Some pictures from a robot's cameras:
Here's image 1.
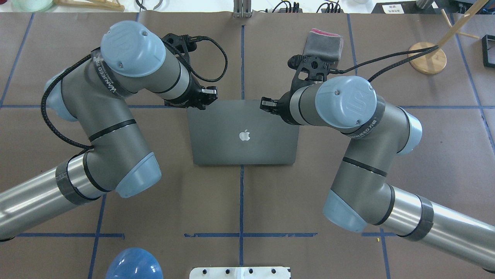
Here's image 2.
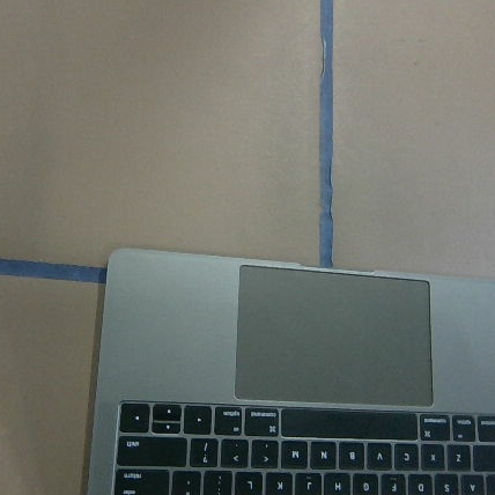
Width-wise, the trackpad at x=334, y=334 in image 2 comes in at 8.5 cm.
